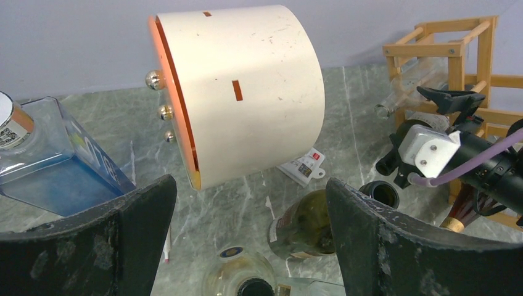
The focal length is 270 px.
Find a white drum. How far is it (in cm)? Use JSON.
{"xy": [240, 73], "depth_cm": 28.4}
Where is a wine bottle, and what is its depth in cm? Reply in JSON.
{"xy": [300, 234], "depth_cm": 29.4}
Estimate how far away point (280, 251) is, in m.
0.408
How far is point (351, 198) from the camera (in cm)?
10.9
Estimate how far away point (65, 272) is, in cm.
6.4
